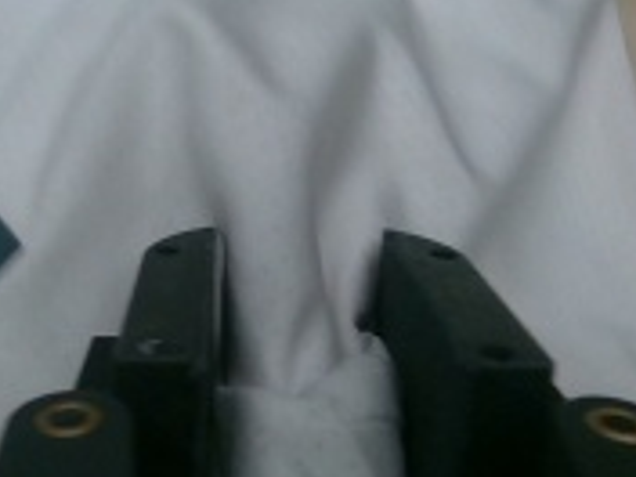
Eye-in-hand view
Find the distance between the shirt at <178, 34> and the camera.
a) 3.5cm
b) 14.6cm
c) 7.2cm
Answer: b)
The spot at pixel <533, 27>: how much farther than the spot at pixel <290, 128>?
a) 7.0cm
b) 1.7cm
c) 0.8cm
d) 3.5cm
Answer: d)
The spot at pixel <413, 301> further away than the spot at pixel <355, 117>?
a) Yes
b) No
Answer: b)
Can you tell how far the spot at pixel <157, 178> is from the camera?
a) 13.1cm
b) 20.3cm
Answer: a)
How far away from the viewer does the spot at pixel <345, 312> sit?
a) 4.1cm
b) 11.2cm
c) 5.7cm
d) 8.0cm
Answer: b)
